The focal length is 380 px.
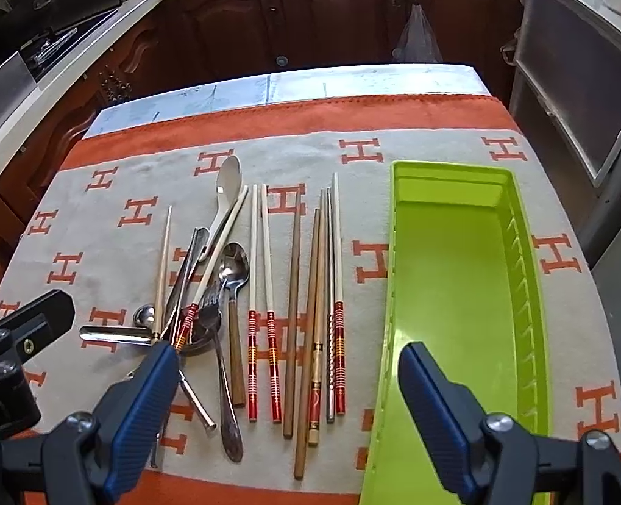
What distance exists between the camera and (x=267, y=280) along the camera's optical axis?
12.60 inches

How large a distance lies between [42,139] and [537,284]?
749 mm

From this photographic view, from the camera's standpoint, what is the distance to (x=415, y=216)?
0.341 meters

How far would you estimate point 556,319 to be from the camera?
0.863 feet

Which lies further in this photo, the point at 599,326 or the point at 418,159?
the point at 418,159

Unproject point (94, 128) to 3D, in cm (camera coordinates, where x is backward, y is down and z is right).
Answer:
(-55.0, -21.8, -37.7)

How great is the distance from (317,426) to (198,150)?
359 mm

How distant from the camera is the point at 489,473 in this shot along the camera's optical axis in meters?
0.067

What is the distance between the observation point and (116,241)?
37.9 cm

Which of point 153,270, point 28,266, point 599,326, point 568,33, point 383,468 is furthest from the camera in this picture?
point 568,33

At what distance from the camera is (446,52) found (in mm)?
997

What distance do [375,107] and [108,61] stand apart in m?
0.649

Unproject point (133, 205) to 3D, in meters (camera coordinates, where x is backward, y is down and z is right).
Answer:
(-0.409, -0.057, -0.211)

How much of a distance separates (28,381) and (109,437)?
33.7 centimetres

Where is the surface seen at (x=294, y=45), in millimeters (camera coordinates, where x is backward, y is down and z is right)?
(-1022, -637, -41)

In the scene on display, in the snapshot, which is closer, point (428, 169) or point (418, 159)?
point (428, 169)

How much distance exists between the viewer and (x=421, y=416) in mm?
101

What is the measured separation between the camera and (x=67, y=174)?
47.8 centimetres

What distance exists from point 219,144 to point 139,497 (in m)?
0.402

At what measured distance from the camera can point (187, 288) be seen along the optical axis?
32.8 cm

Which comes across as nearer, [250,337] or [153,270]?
[250,337]

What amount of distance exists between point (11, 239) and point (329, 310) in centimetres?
54.2

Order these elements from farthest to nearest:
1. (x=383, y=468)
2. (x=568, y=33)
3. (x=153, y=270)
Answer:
(x=568, y=33), (x=153, y=270), (x=383, y=468)
